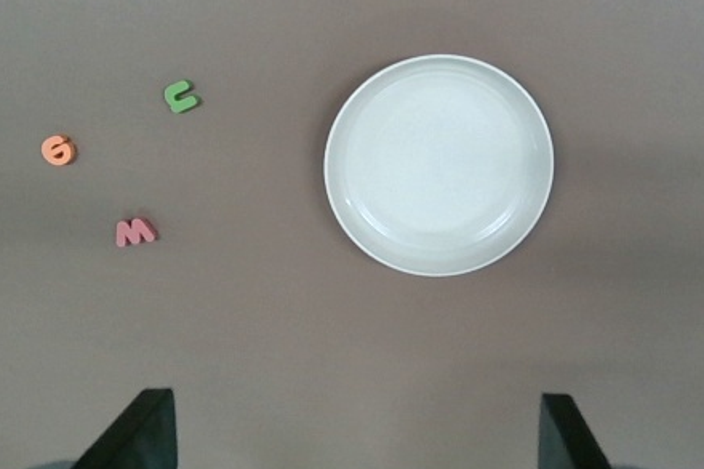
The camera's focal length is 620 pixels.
Sideways distance, fingertips to the beige plate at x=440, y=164? I need it in m. Digits only. Positive means right.
0.047
tell me up or down in the wrist image to point at the beige plate
up
Would moving the gripper 0.6 m in its pointing direction leave it still before the beige plate?
no
